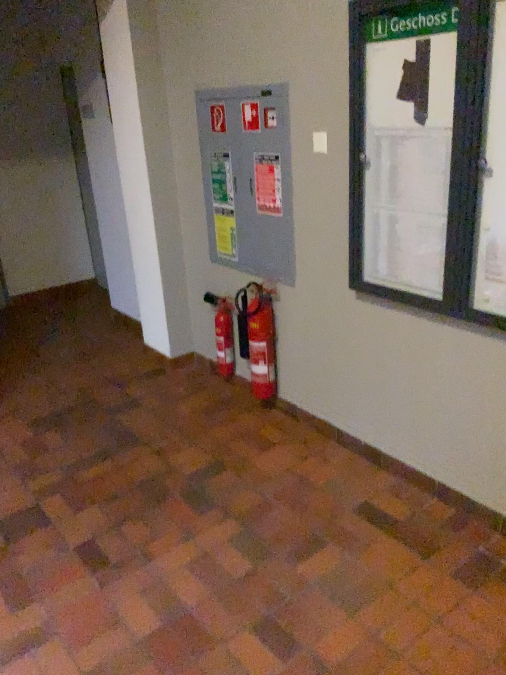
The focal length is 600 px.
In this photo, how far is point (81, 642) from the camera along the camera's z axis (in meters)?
2.05

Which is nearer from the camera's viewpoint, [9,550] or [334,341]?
[9,550]

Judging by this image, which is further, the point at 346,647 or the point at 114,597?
the point at 114,597

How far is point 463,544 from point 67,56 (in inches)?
168

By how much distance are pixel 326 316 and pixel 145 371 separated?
162 cm

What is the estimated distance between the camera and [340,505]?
263 cm

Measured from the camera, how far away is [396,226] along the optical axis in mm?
2404

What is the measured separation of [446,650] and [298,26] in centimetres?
244

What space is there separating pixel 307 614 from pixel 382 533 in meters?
0.52

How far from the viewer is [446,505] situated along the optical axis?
8.40 ft

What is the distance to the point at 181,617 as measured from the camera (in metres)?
2.13

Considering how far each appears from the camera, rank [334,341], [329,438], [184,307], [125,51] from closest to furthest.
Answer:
1. [334,341]
2. [329,438]
3. [125,51]
4. [184,307]

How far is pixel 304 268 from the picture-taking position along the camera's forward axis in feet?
9.69

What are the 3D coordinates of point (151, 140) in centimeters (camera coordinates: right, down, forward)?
(-62, -120, 363)

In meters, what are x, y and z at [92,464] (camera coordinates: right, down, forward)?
(-0.82, 0.65, 3.06)

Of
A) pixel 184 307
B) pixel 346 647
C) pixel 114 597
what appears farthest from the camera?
pixel 184 307

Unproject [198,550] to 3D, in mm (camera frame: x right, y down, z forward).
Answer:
(-222, 865, 2435)

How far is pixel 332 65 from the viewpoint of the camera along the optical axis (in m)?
2.42

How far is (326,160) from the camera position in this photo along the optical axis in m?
2.60

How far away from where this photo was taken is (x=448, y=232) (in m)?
2.20

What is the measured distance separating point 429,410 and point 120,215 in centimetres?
285

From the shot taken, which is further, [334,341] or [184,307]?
[184,307]

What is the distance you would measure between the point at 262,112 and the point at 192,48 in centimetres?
69
